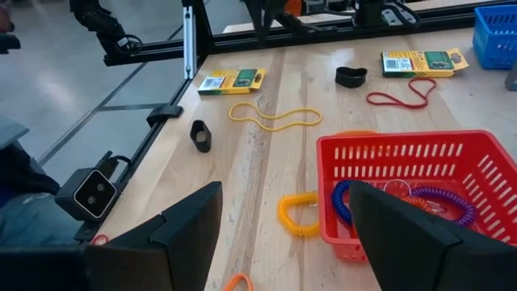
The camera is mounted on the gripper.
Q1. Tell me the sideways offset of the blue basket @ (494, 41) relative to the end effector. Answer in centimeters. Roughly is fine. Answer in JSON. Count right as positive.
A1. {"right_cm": 32}

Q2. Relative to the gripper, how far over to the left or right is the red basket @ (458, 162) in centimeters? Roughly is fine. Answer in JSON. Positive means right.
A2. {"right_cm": 18}

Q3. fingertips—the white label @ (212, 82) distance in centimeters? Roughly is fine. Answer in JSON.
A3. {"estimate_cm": 43}

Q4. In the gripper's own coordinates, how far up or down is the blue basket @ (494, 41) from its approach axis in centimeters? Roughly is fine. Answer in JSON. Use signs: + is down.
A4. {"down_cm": -7}

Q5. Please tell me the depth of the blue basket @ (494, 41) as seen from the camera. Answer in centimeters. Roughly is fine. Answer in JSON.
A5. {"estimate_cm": 37}

